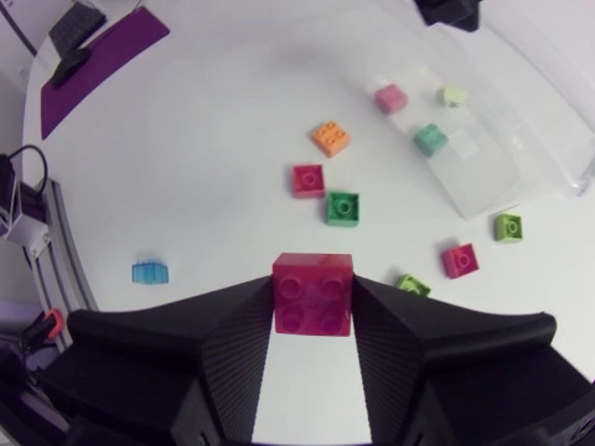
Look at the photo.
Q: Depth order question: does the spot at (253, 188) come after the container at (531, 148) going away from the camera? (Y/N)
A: Y
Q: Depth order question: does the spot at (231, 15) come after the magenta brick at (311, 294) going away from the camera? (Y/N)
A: Y
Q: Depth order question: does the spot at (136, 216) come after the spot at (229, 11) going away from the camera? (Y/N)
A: N
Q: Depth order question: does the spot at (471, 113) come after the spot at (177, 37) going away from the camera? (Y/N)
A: N
